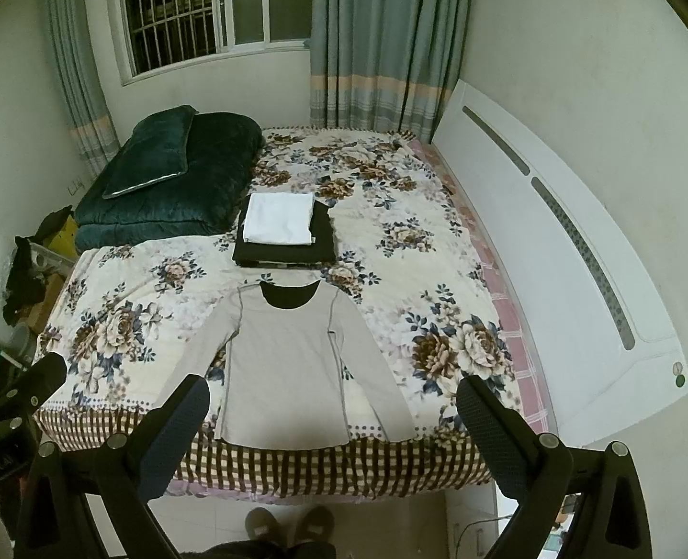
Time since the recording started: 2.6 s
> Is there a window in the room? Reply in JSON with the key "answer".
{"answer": "yes"}
> Roughly how far is the white headboard near (551, 254) from the spot at (422, 511) in the actual scene? Measure in millimetres. Answer in JSON.
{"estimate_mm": 1518}
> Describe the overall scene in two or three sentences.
This is a bedroom with a bed against a wall, seen from above its near edge with black gripper parts in the foreground. Some clothing and bedding rest on the bed, and there is a window with curtains at the back. A person's feet can be seen on the tiled floor at the bottom.
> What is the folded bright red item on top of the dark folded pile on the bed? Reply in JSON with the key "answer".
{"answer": "The folded item on top of the dark pile is white, not bright red; it looks like a piece of folded cloth or clothing."}
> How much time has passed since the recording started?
2.6 seconds have passed since the recording started.
> Work out how far the spot at (425, 69) is from the spot at (454, 447). Measure in millimetres. Answer in JSON.
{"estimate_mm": 1914}
> Depth to the spot at (185, 63), please. Measure in millimetres. Answer in JSON.
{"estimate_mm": 1344}
